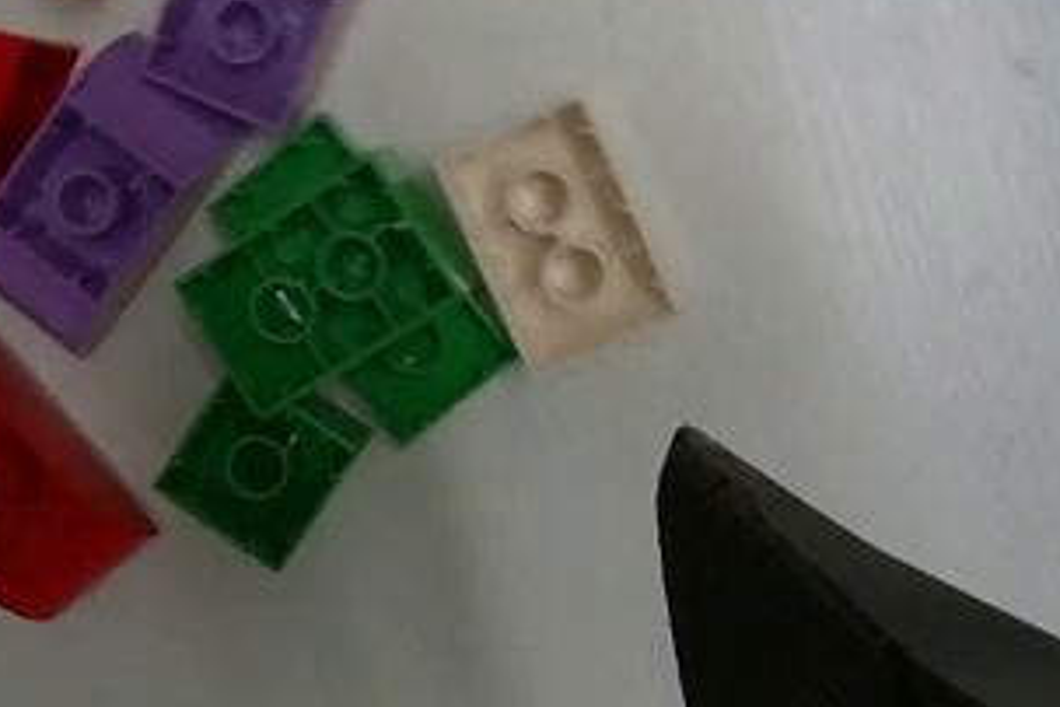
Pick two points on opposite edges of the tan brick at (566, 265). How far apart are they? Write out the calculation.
Physical span ~ 4.5 cm
Edges: (507, 133), (602, 344)
Span in pixels = sqrt((602 - 507)**2 + (344 - 133)**2) = 231 px
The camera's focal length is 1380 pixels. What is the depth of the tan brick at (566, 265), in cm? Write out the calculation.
Depth = focal length * physical span / span in pixels = 1380 * 4.5 / 231 = 26.9 cm
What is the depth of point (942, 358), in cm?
27.7
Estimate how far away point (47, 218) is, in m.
0.281
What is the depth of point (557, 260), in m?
0.265
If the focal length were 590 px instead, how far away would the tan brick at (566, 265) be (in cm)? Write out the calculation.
Depth = focal length * physical span / span in pixels = 590 * 4.5 / 231 = 11.5 cm
